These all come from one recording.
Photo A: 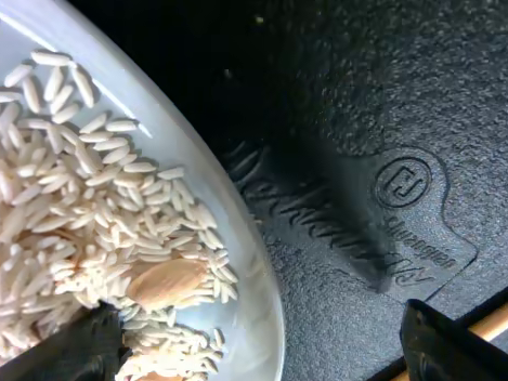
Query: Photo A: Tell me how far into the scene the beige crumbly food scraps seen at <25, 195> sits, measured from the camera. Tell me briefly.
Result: Around 7.2 centimeters.
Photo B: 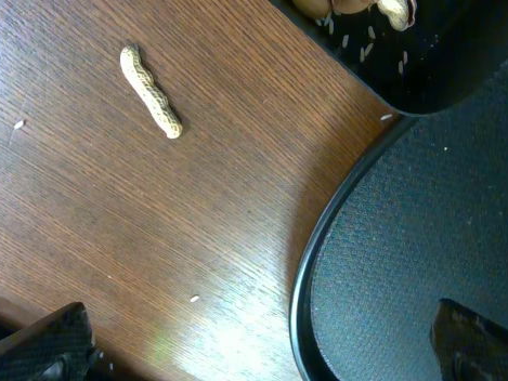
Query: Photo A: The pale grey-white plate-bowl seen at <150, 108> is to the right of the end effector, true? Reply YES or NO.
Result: NO
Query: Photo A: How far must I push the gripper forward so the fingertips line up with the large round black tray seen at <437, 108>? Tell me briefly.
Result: About 0.8 centimeters along the axis.
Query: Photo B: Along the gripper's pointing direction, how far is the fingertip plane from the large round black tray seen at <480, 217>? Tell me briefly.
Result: Close to 11.6 centimeters.
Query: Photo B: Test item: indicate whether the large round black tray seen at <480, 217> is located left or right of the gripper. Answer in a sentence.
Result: It's right for the large round black tray seen at <480, 217>.
